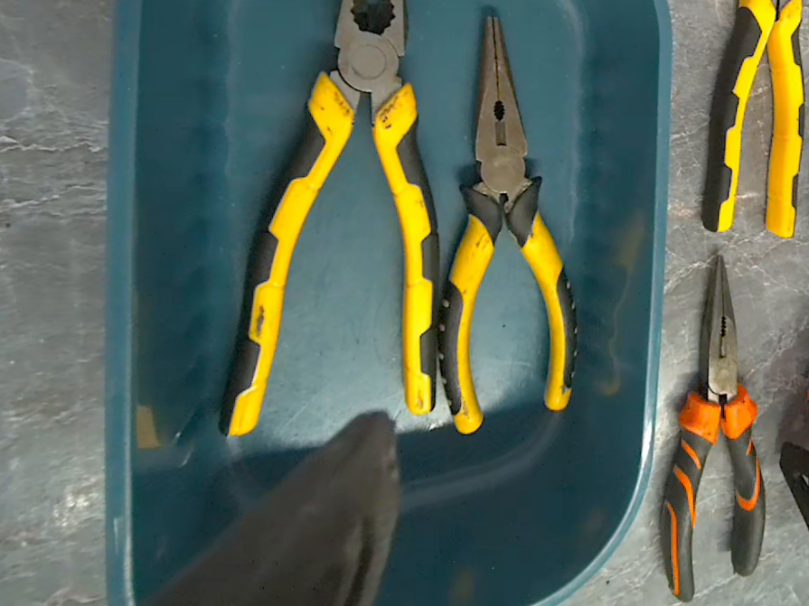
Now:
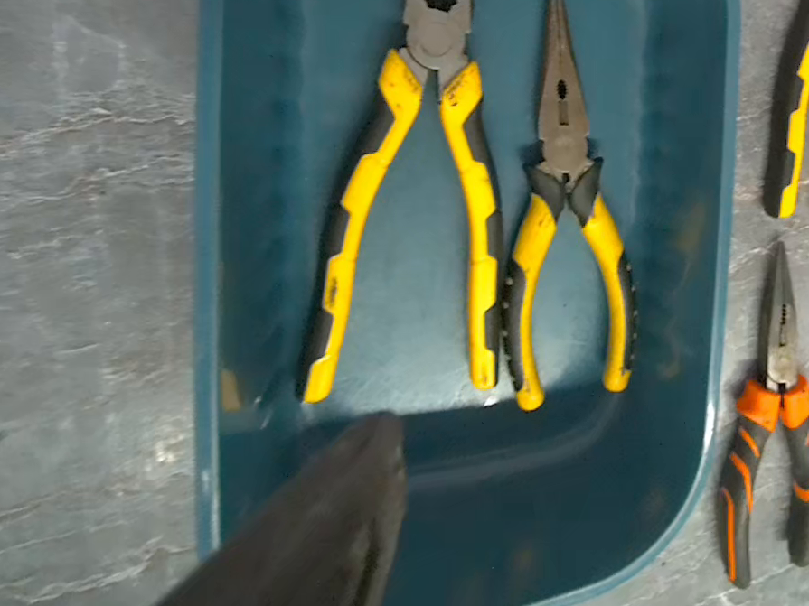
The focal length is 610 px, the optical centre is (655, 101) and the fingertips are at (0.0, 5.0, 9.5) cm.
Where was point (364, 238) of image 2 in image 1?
[293, 265]
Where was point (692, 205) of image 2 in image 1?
[630, 223]
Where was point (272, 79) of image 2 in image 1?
[194, 105]
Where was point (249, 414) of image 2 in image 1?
[168, 451]
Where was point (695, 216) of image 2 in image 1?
[633, 233]
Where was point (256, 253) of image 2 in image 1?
[175, 283]
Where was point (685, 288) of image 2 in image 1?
[625, 305]
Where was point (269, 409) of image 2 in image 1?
[190, 445]
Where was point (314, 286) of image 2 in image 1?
[239, 316]
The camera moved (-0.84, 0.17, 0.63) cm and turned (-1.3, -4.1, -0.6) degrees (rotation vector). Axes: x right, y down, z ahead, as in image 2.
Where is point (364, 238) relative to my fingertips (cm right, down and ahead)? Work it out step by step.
Match in image 1: (293, 265)
Lens distortion: small, but non-square pixels can throw off triangulation
Depth ≈ 24.0 cm
Right of the camera ≈ -11.5 cm
Down from the camera ≈ 5.1 cm
From the fingertips = (right, down, depth) - fingertips = (-11.5, 5.1, 24.0) - (0.0, 5.0, 9.5) = (-11.5, 0.1, 14.5) cm
Would the fingertips close on that exact spot? no
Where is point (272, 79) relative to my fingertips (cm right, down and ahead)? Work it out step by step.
Match in image 1: (194, 105)
Lens distortion: small
With the camera's turn undone = (194, 105) rotated by (1.3, 4.1, 0.6) degrees = (259, 87)
Disparity in x = 259 - 272 = -13 px
Pixels from centre = 259 - 655 = -396 px
Depth = (focal length * move right - pixels from centre * move ahead) / disparity = (610 * (-0.84) - (-396) * 0.63) / (-13) = (-512.4 - (-249.48)) / (-13) = -262.92 / (-13) = 20.2 cm
Right of the camera = (x - centre x) * depth / focal length = (272 - 655) * 20.2 / 610 = -12.7 cm
Down from the camera = (y - centre y) * depth / focal length = (79 - 101) * 20.2 / 610 = -0.7 cm
From the fingertips = (right, down, depth) - fingertips = (-12.7, -0.7, 20.2) - (0.0, 5.0, 9.5) = (-12.7, -5.7, 10.7) cm
Would the fingertips close on that exact spot? no
